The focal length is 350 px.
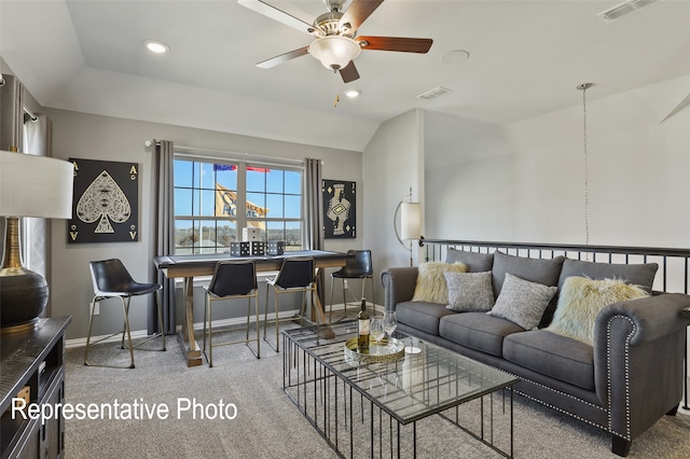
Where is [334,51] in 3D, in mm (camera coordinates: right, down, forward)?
(-64, -1120, 2180)

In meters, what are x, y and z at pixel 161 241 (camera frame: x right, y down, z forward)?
(-2.07, 0.14, 3.92)

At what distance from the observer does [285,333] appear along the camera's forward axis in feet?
8.39

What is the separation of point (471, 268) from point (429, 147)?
133 inches

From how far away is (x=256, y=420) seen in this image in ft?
7.23

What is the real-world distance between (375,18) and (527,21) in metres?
1.15

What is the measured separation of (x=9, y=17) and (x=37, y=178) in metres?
1.52

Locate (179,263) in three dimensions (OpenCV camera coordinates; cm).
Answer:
(-146, 30, 307)

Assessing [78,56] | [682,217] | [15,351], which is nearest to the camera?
[15,351]

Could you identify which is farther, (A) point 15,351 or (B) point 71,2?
(B) point 71,2

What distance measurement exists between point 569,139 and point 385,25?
3.45 m

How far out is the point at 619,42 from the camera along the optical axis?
9.48 feet

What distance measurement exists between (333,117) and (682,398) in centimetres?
441

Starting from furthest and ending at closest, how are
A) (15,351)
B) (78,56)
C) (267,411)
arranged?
(78,56) → (267,411) → (15,351)

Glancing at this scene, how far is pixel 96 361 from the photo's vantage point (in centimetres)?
318

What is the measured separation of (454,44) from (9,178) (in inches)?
121

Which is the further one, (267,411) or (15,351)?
(267,411)

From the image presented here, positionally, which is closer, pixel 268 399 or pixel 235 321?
pixel 268 399

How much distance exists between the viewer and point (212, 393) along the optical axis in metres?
2.56

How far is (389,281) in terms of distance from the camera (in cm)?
350

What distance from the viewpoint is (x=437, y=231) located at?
22.0 feet

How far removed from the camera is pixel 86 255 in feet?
12.1

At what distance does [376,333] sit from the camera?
87.1 inches
